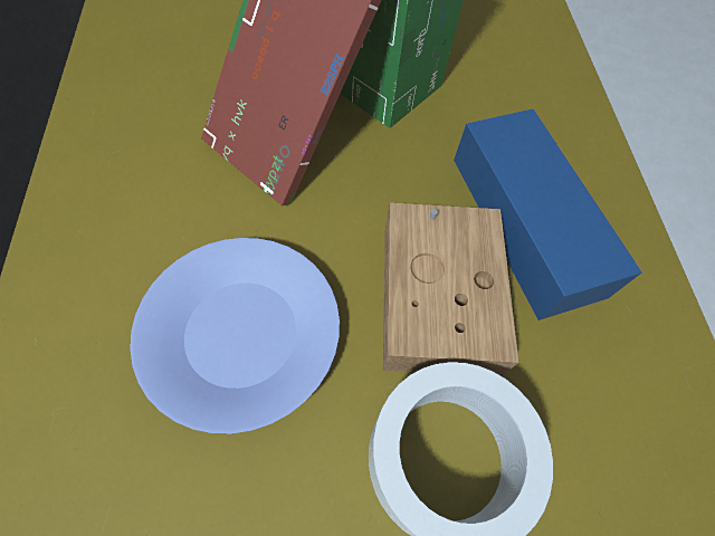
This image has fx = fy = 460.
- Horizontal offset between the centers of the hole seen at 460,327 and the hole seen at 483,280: 4.3 centimeters
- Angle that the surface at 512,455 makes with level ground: 90°
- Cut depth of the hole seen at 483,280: 1.0 centimeters
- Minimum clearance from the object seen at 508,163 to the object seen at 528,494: 7.7 centimeters
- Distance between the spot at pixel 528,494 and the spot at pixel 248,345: 20.8 centimeters
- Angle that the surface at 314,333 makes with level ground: 26°
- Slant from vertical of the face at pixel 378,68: 0°
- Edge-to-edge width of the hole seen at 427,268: 2.5 centimeters
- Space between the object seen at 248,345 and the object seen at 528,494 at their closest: 4.5 centimeters
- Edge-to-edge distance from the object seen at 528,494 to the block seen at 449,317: 0.5 centimeters
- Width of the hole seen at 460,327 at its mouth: 0.7 centimeters
